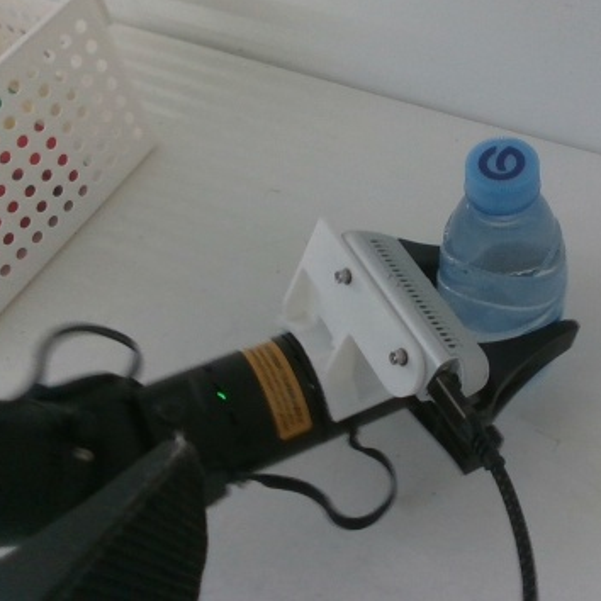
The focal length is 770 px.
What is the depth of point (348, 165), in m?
0.56
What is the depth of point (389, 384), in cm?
29.9
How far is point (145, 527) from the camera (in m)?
0.10
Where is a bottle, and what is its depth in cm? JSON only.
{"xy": [503, 260], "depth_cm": 34.3}
